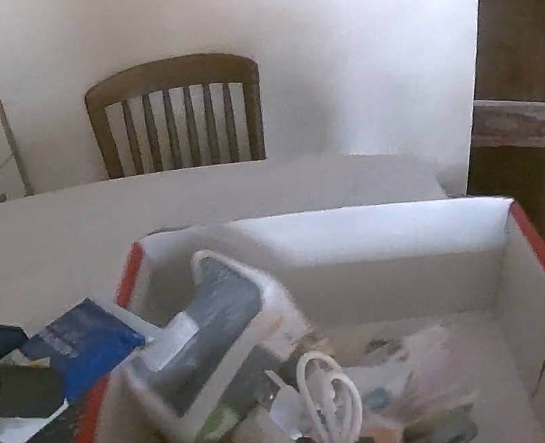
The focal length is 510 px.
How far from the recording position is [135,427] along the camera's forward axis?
272mm

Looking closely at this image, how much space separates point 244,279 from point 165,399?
0.275 feet

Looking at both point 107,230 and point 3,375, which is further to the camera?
point 107,230

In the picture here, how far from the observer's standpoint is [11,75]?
4.083 feet

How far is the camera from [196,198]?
2.071 feet

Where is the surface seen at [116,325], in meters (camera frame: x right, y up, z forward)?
(-0.063, -0.039, 0.196)

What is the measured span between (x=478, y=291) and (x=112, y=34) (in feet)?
3.76

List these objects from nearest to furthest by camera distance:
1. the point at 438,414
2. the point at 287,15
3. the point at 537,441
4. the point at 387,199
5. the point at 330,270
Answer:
1. the point at 438,414
2. the point at 537,441
3. the point at 330,270
4. the point at 387,199
5. the point at 287,15

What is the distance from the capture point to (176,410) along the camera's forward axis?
0.873 feet

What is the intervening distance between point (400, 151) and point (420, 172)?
0.78 meters

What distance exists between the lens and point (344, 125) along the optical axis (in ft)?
4.40

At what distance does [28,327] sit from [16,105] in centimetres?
104.9

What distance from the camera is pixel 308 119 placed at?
1334 millimetres

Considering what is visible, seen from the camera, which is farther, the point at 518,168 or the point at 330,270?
the point at 518,168

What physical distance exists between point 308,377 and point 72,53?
4.279ft

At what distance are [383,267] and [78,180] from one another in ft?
4.08

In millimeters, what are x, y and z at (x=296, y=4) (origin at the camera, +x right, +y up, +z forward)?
(43, 541, 1177)

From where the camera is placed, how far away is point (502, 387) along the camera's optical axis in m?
0.33

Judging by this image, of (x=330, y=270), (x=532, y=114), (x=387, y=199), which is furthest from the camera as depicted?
(x=532, y=114)

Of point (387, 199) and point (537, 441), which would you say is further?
point (387, 199)

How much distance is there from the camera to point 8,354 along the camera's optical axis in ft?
0.62

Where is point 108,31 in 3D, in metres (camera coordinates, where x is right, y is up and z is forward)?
(-0.424, 0.501, 1.203)

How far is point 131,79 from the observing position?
122.4 cm
